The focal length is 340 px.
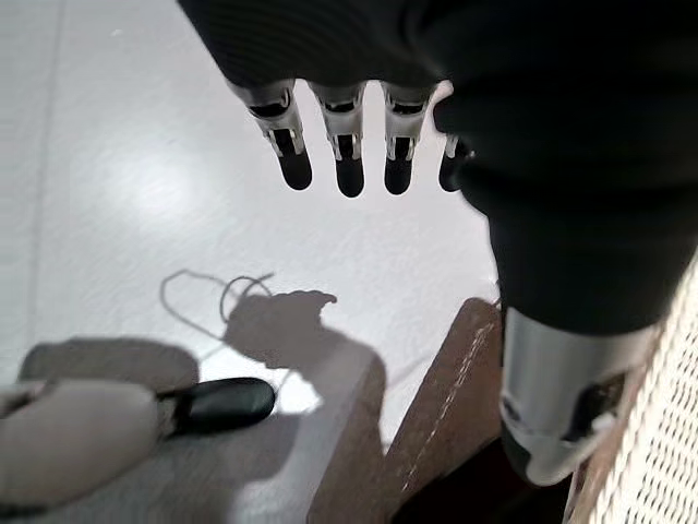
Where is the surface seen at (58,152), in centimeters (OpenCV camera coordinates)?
(-40.3, -17.5, 46.0)

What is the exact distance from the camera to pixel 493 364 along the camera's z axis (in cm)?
53.6

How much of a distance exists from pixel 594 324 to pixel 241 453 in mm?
500

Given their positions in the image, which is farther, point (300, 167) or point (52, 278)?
point (52, 278)

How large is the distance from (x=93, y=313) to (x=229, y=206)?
22.2 centimetres

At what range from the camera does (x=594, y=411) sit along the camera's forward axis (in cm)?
7.1

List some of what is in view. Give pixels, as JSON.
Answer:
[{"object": "dark ribbed cover", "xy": [567, 165]}]

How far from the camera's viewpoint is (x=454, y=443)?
498mm

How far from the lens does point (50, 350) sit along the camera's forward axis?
0.414 m

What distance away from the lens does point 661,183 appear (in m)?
0.049

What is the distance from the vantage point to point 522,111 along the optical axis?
0.051 m

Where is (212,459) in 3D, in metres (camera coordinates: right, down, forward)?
(-0.191, 0.234, 0.452)

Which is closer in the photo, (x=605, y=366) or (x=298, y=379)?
(x=605, y=366)

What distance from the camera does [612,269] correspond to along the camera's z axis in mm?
55

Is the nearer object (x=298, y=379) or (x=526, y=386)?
(x=526, y=386)

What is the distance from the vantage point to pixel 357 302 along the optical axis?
51.9 cm

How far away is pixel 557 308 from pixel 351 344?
1.495 feet

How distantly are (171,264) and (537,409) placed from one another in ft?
1.634
